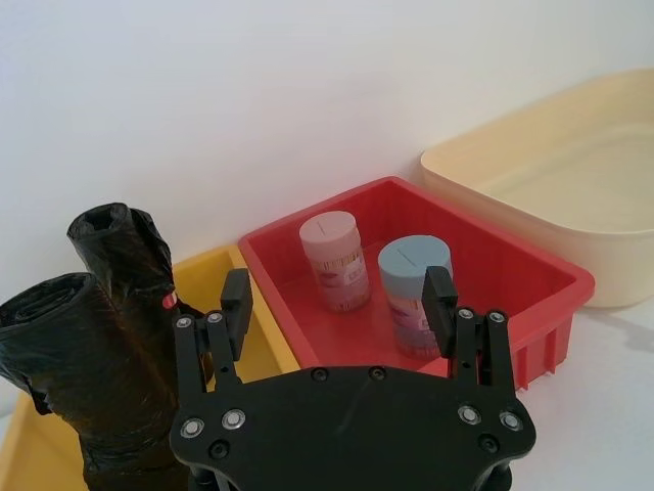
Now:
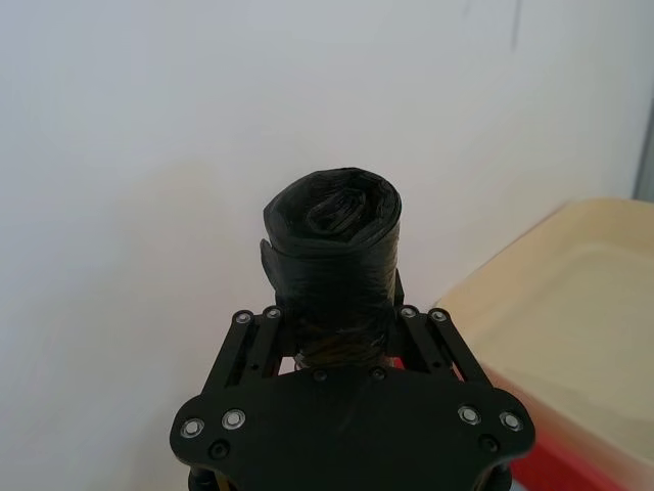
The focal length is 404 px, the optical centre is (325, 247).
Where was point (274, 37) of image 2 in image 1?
out of view
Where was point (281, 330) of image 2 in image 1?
on the gripper
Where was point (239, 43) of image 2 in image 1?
out of view
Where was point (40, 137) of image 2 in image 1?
out of view
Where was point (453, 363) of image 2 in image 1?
on the gripper
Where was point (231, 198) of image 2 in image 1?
out of view
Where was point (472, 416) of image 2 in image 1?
on the gripper
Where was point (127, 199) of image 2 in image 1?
out of view
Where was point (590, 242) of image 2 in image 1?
[624, 130]
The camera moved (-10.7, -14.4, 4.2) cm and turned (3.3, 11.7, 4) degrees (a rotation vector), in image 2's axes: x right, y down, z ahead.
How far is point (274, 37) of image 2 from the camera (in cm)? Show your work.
Same point in image 1: out of view, so can't triangulate
Estimated depth ~ 22.0 cm
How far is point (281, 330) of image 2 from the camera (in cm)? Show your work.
Same point in image 1: it moves with the camera, so can't triangulate
Estimated depth ~ 15.3 cm
